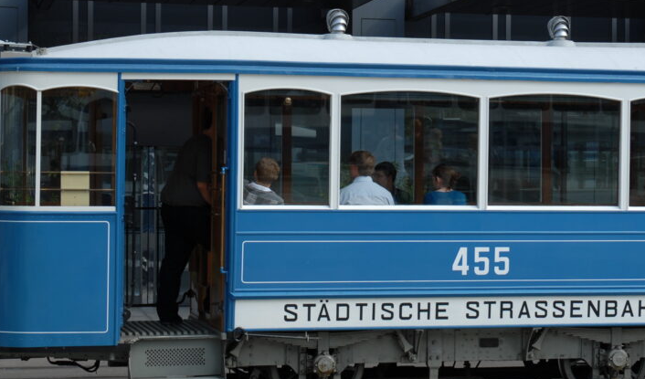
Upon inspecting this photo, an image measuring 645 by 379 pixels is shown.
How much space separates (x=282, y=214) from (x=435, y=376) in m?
1.81

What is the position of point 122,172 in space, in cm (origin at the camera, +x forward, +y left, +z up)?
(1004, 148, 13)

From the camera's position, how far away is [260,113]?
10.2 m

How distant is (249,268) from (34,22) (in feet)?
31.8

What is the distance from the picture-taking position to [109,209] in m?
10.0

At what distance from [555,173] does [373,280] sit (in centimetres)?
169

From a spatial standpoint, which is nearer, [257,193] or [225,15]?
[257,193]

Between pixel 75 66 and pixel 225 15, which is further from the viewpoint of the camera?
pixel 225 15

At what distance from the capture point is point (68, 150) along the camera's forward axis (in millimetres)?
10012

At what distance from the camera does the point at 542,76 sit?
10.4 m

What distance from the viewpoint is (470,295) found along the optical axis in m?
10.4

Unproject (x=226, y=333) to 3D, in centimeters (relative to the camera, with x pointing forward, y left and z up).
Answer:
(1010, 72, -108)

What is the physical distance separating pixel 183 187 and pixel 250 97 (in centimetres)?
111

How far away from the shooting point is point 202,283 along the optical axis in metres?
11.3

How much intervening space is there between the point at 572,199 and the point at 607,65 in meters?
1.12

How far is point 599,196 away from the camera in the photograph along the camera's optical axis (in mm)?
10558

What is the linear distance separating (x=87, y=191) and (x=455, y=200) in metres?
2.81

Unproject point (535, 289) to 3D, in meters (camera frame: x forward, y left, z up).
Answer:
(10.44, -1.68, -0.79)

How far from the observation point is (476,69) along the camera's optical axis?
1036 cm

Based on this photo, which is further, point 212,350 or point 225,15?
point 225,15

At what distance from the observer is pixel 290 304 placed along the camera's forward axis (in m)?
10.1
